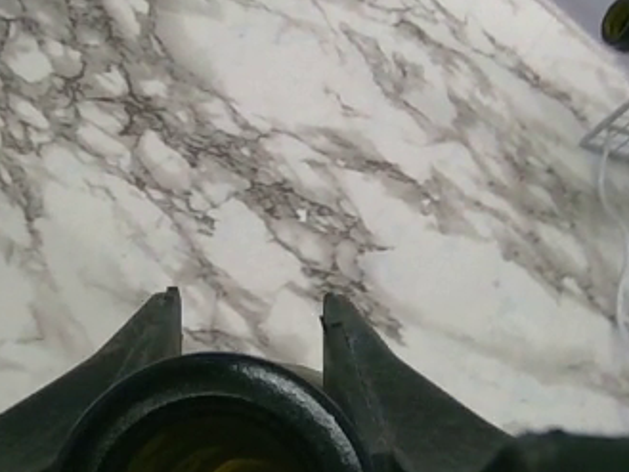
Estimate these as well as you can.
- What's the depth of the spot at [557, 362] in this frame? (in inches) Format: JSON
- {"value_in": 18.1}
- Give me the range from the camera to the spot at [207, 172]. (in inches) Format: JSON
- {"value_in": 16.5}
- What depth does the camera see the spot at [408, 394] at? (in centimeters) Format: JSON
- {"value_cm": 9.4}
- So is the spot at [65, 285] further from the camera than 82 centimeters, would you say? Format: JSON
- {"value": false}
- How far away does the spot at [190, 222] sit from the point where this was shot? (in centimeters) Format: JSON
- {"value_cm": 40.1}
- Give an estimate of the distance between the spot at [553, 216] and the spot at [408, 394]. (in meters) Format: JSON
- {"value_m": 0.442}
